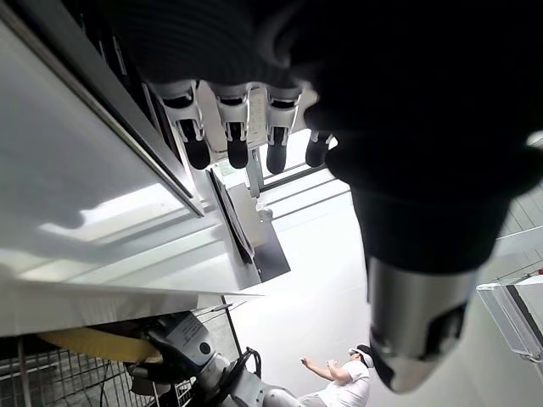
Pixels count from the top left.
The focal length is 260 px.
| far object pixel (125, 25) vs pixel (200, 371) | pixel (200, 371) |
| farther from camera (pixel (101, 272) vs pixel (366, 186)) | pixel (101, 272) |
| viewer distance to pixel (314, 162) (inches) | 7.0 |
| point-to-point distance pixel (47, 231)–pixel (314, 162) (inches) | 5.7 |
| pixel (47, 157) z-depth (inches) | 2.9 |
